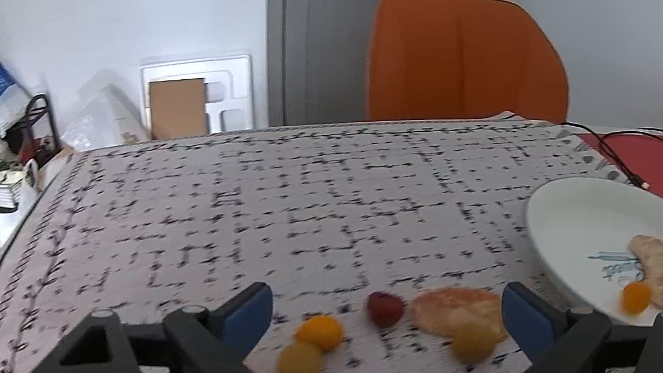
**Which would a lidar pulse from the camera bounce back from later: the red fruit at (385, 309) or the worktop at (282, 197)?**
The worktop

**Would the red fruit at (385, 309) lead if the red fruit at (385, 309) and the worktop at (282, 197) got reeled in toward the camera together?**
Yes

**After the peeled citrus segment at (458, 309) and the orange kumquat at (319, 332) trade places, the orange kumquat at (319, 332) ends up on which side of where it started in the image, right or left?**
Right

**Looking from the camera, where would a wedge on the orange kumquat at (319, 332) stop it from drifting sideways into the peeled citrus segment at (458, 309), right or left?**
Right

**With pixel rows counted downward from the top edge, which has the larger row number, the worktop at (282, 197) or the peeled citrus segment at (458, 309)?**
The peeled citrus segment

